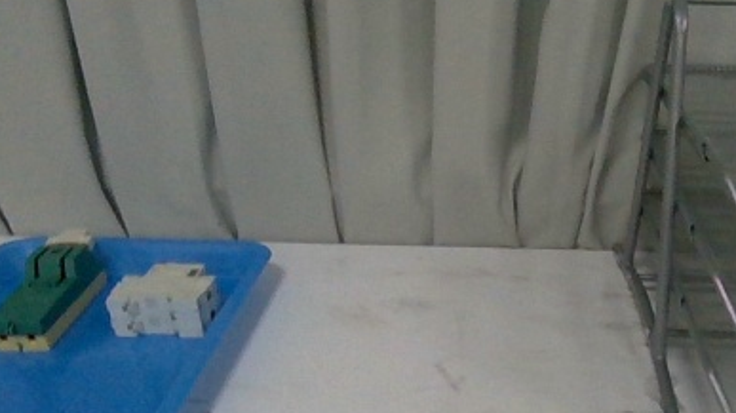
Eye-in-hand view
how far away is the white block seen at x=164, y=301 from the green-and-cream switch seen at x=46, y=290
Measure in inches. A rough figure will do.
The distance is about 4 in.
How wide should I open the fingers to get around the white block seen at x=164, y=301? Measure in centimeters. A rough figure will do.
Close to 8 cm.
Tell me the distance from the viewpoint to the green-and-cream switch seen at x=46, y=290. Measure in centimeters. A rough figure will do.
The camera is 61 cm from the green-and-cream switch seen at x=46, y=290.
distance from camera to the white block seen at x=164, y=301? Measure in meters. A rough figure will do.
Approximately 0.59 m.
